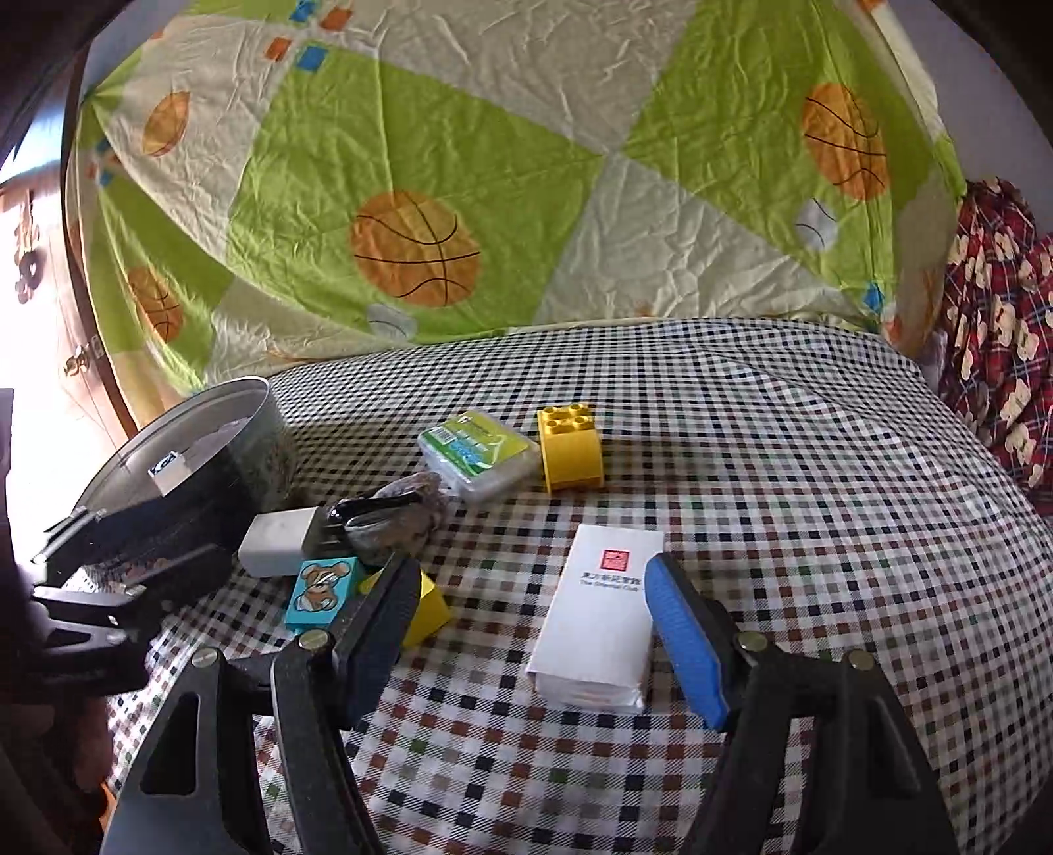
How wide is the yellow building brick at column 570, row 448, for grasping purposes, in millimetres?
Around 33 millimetres, I'd say.
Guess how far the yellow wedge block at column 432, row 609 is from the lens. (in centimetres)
It's roughly 16.5 centimetres from the lens.
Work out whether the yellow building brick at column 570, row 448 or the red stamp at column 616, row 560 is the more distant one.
The yellow building brick is the more distant one.
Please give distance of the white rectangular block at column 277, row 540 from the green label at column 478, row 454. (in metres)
Roughly 0.128 metres.
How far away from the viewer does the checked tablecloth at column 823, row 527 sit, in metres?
0.182 metres, roughly.
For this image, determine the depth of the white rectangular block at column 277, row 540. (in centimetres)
The white rectangular block at column 277, row 540 sits about 18.1 centimetres away.
